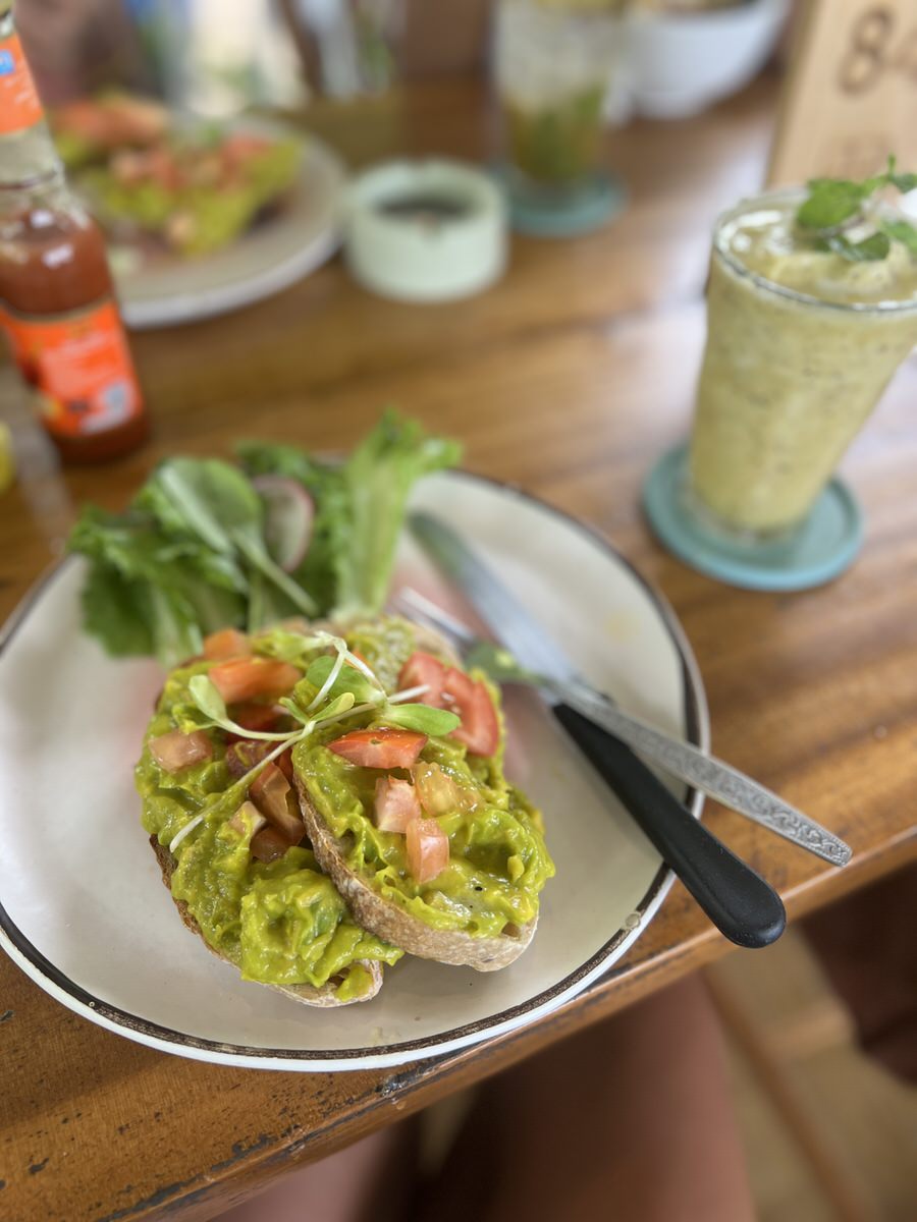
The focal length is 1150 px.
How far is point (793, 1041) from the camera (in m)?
0.70
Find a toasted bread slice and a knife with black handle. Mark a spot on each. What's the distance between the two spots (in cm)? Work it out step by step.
Toasted bread slice: pixel (389, 910), depth ≈ 35.0 cm
Knife with black handle: pixel (613, 759), depth ≈ 42.0 cm
Difference across the image ≈ 8.6 cm
Depth difference = 42.0 - 35.0 = 7.0 cm
Distance = sqrt(difference across the image^2 + depth difference^2) = sqrt(8.6^2 + 7.0^2) = 11.1 cm
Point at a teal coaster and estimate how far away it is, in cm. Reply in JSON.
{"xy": [753, 557], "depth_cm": 52.2}
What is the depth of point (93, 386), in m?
0.53
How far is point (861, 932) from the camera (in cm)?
57.8
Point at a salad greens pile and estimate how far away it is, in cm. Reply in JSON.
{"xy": [244, 546], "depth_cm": 49.1}
